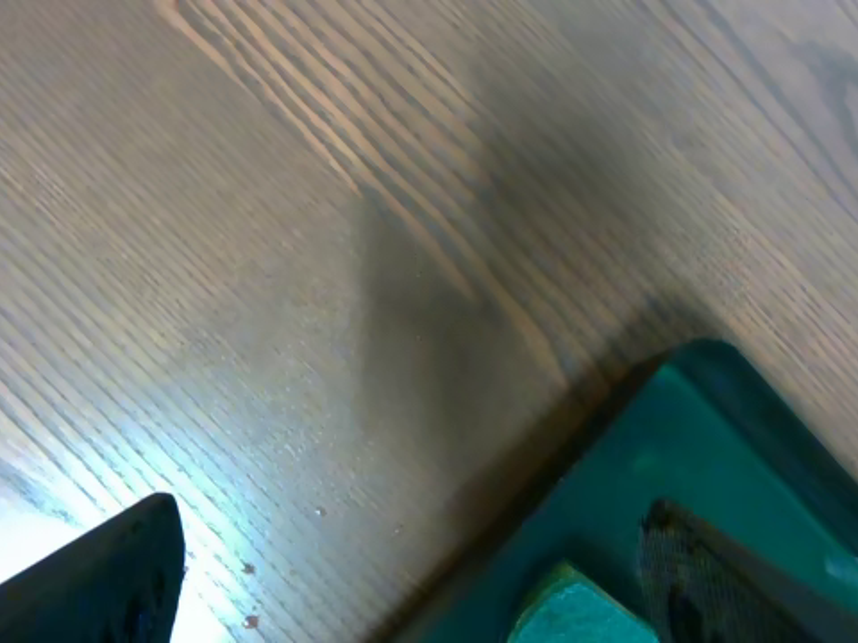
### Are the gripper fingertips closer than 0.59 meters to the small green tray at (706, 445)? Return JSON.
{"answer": true}

